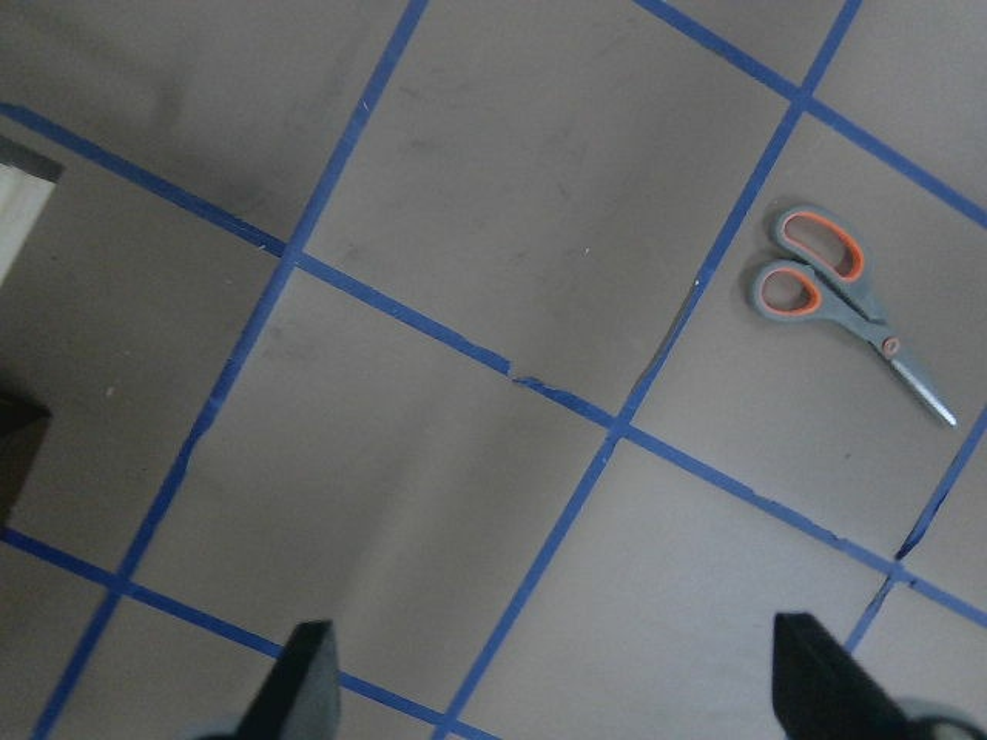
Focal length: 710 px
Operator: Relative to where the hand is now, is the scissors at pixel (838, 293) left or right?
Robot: right
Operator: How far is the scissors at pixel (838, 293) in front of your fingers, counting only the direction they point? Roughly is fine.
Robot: 0.33 meters
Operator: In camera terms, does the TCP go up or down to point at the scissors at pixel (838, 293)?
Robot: up
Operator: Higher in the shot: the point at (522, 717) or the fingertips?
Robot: the fingertips
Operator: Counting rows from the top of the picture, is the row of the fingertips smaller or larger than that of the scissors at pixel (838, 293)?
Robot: larger
